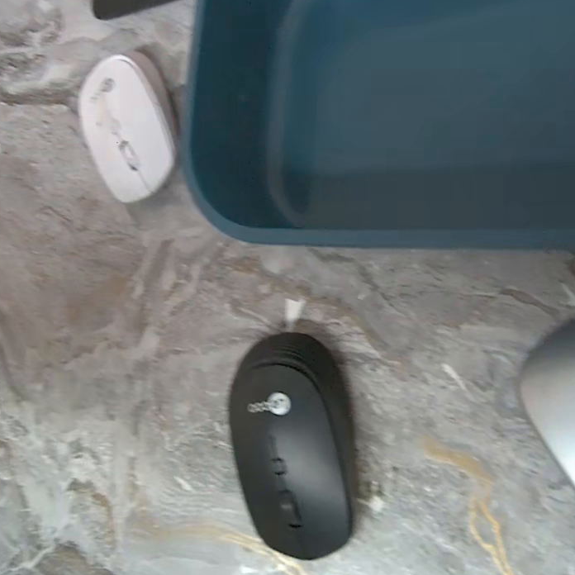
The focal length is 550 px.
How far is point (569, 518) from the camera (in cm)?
21.7
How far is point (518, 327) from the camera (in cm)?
23.5
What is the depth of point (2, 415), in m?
0.42
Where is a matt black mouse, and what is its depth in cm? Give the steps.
Position in the image: (290, 411)
Opposite edges: (234, 451), (352, 442)
Size in pixels = sqrt((352 - 234)**2 + (451 - 442)**2) = 118 px
True size ~ 5.7 cm
Depth = focal length * true size / size in pixels = 550 * 5.7 / 118 = 26.6 cm
